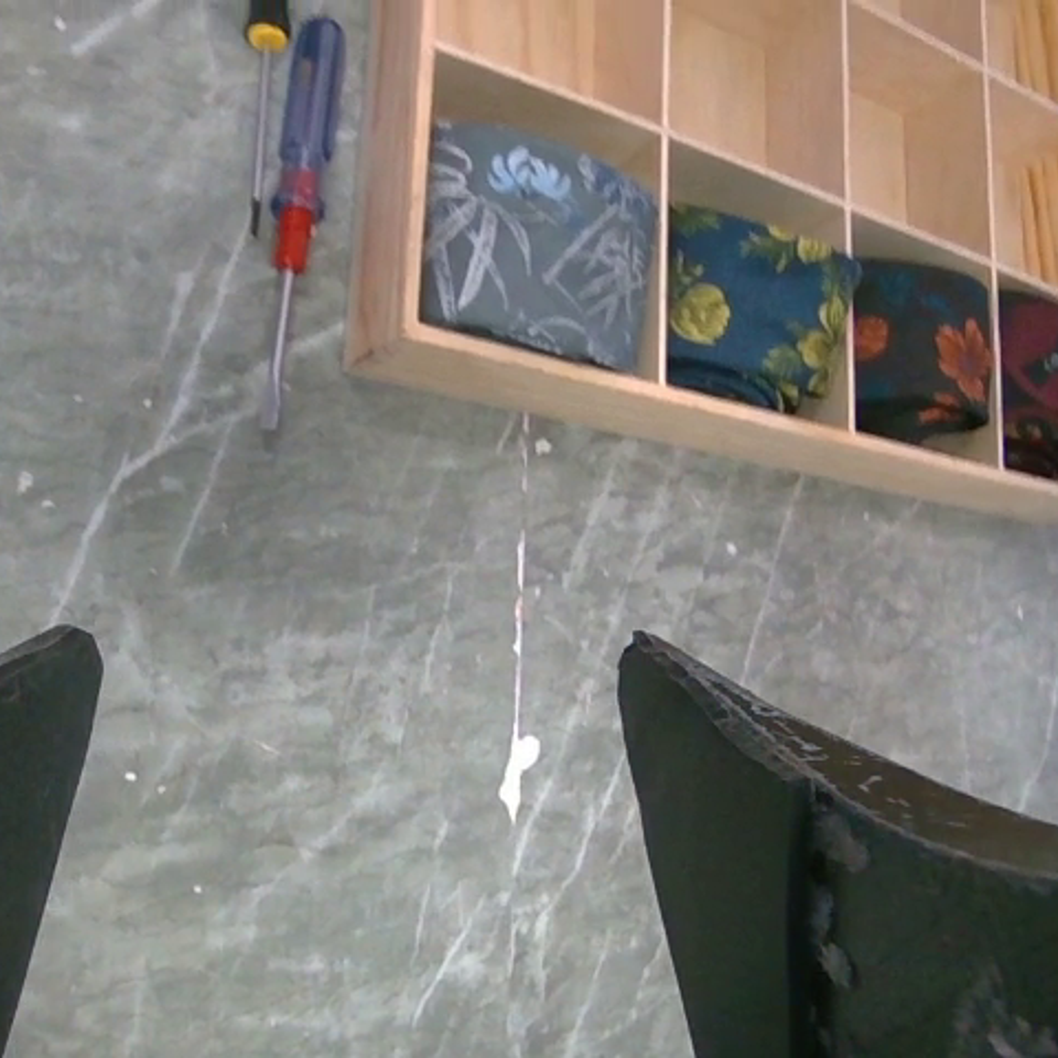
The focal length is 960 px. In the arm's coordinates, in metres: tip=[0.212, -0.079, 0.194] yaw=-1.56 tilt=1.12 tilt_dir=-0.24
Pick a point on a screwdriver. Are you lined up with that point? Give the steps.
Screwdriver: at (314, 98)
Where the gripper would land if lowered straight down: (113, 669)
Offset right in the image: about 0.056 m
Offset up in the image: about 0.212 m
Image right, in the arm's axes = (cos(yaw), sin(yaw)) = (cos(-1.56), sin(-1.56)) = (0.011, -1.000)
Image up, in the arm's axes = (-sin(yaw), cos(yaw)) = (1.000, 0.011)
Move = offset right * image right + offset up * image up = 0.056 * (0.011, -1.000) + 0.212 * (1.000, 0.011) = (0.213, -0.054) m
Goal = tip + move = (0.212, -0.079) + (0.213, -0.054) = (0.425, -0.133) m
Distance to move = sqrt(0.213^2 + (-0.054)^2) = 0.220 m
Lined up (within 0.02 m)? 0.220 >= 0.02, so no
